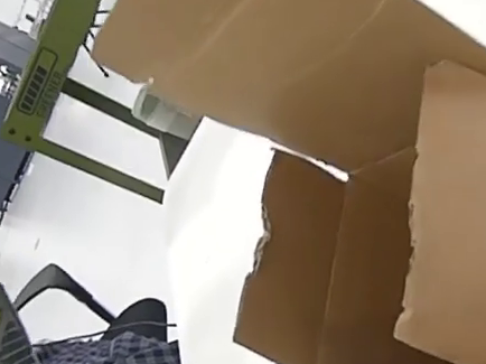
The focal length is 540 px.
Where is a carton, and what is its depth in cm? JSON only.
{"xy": [456, 250], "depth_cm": 11.2}
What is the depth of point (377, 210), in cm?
18.0
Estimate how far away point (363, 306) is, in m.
0.176
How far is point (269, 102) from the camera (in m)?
0.146
